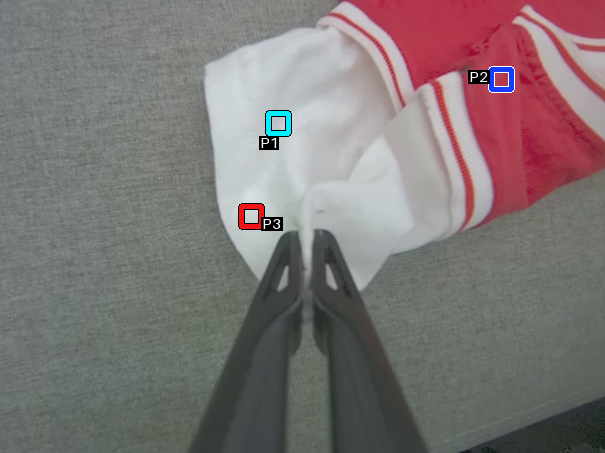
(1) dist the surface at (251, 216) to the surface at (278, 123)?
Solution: 35 millimetres.
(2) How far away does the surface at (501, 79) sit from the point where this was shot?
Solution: 129 millimetres.
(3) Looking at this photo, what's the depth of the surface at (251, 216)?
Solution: 131 millimetres.
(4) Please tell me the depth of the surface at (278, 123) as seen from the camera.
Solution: 133 millimetres.
